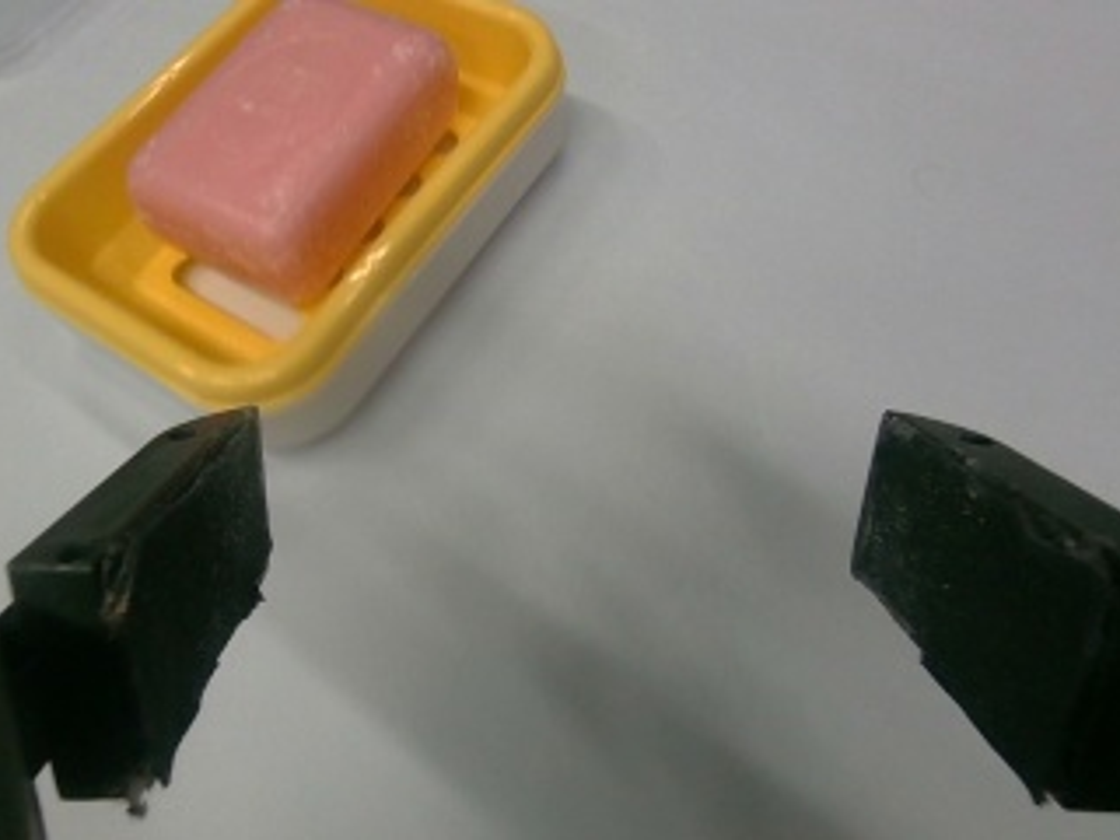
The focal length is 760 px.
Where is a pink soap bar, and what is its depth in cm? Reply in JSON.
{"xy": [271, 169], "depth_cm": 17.2}
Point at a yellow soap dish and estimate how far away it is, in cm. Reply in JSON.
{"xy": [148, 285], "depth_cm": 19.7}
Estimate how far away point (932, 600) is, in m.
0.084
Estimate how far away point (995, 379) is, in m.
0.178
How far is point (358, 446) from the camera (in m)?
0.186
